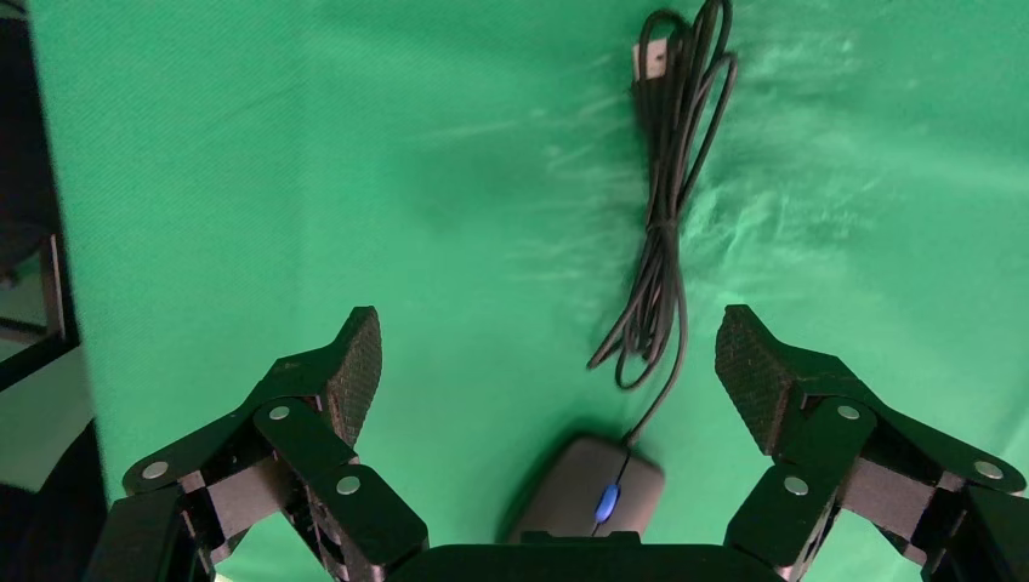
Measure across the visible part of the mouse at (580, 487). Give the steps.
Real span ≈ 6.5 cm
Edges: (534, 490), (664, 482)
Span in pixels = √((664 - 534)² + (490 - 482)²) = 130 px
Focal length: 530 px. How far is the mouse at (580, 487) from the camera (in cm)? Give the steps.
Distance = focal length × real span / span in pixels = 530 × 6.5 / 130 = 26.5 cm
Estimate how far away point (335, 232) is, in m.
0.223
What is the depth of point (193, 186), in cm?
21.4
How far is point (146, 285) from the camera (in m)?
0.225
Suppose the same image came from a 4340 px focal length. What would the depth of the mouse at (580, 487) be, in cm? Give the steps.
Distance = focal length × real span / span in pixels = 4340 × 6.5 / 130 = 217.0 cm
